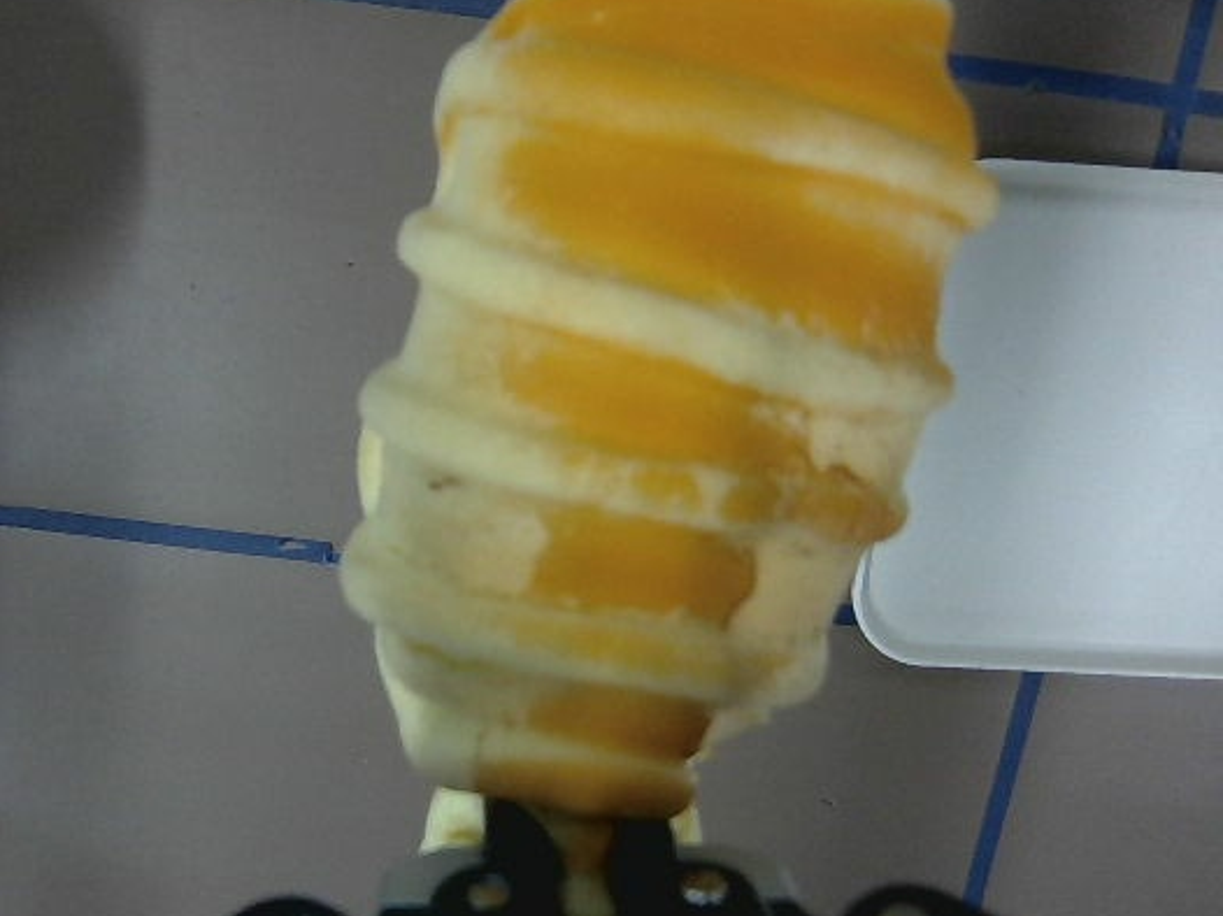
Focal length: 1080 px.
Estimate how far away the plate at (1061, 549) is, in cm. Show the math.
Real span ~ 22.5 cm
Opposite edges: (1036, 668), (1057, 164)
Span in pixels = sqrt((1057 - 1036)**2 + (668 - 164)**2) = 504 px
Distance = focal length * real span / span in pixels = 1080 * 22.5 / 504 = 48.2 cm
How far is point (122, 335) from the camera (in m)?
0.462
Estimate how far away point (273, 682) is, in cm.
49.8
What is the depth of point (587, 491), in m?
0.106
